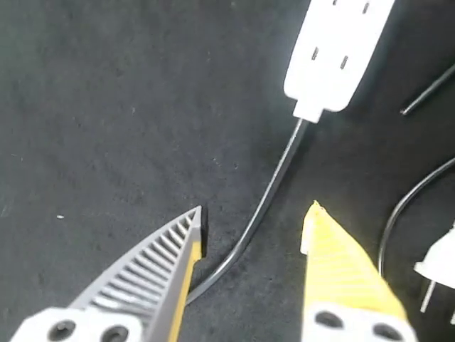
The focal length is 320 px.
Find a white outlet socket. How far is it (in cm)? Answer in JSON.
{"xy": [338, 53], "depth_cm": 12.8}
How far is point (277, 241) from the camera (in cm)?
16.2
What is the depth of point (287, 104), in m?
0.156
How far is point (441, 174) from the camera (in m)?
0.144
